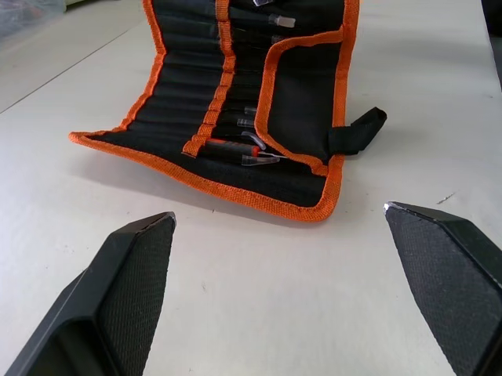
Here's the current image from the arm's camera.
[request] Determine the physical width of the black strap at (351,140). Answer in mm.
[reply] 19mm
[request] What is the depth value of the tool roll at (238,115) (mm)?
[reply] 228mm
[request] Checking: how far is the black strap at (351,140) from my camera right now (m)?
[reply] 0.207m
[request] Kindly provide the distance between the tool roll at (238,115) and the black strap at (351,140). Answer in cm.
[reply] 8.2cm
